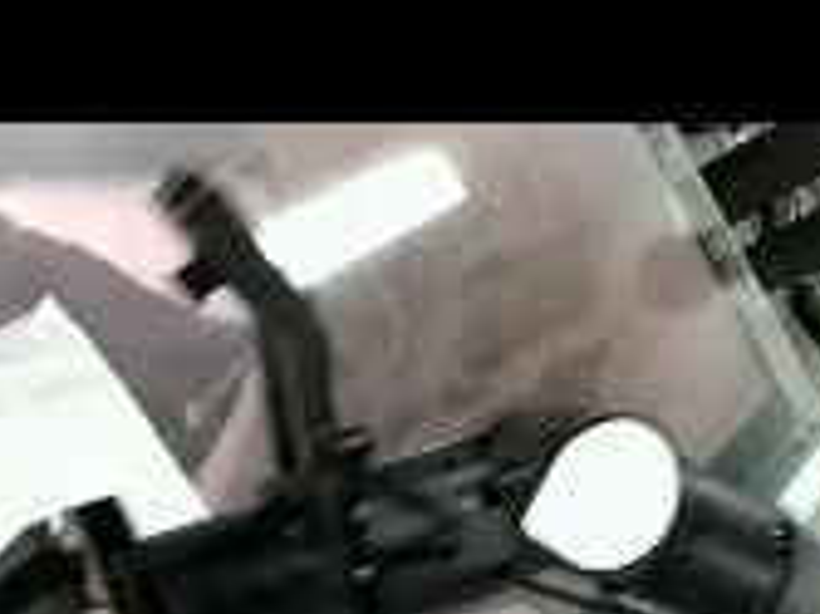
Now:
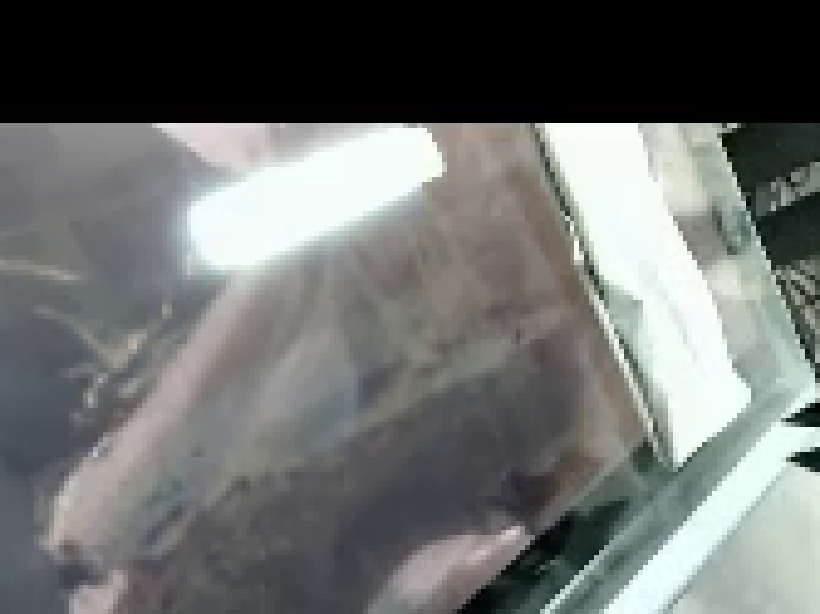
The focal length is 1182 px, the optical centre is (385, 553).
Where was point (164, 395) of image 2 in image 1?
hidden
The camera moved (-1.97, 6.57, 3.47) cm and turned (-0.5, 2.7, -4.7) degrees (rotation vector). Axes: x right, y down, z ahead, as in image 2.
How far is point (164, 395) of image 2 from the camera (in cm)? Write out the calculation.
Match in image 1: hidden, so can't triangulate
Depth ≈ 61.9 cm
